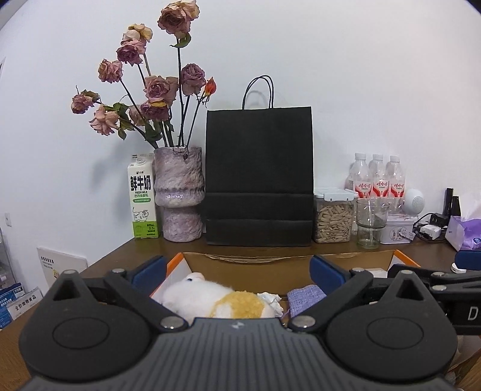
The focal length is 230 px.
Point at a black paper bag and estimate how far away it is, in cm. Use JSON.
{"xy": [259, 182], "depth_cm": 51.1}
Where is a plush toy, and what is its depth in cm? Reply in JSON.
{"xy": [192, 297], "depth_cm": 20.1}
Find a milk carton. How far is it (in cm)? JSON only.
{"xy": [139, 170], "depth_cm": 55.6}
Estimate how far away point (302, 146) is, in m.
0.48
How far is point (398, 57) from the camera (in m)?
0.49
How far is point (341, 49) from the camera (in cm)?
51.6
